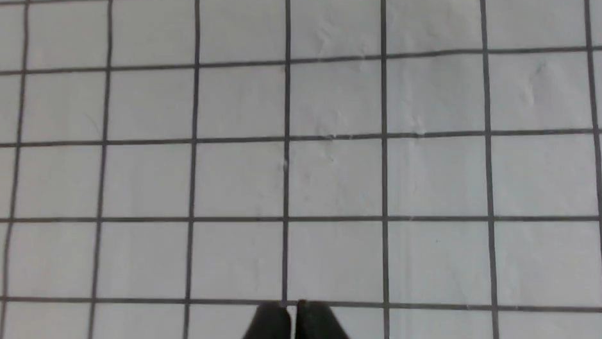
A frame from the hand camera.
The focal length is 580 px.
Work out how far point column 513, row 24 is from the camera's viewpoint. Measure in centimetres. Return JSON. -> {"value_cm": 29.2}
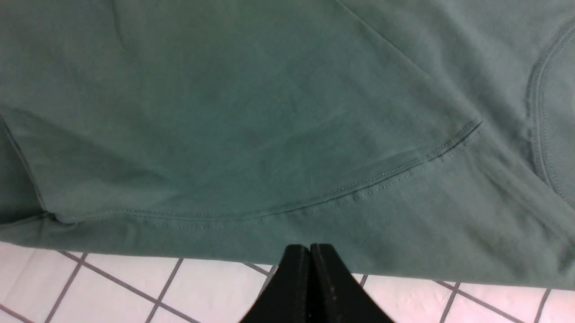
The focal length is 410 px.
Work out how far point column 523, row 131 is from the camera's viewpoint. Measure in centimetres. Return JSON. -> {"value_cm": 24.7}
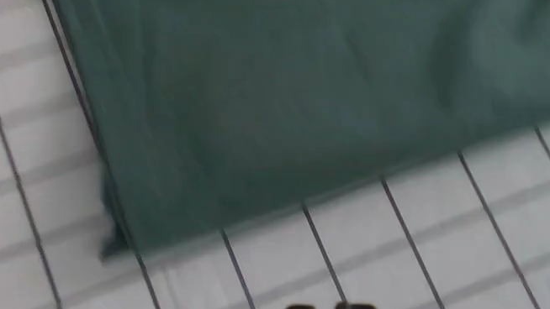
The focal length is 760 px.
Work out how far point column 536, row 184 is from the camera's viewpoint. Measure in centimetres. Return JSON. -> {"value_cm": 43.3}
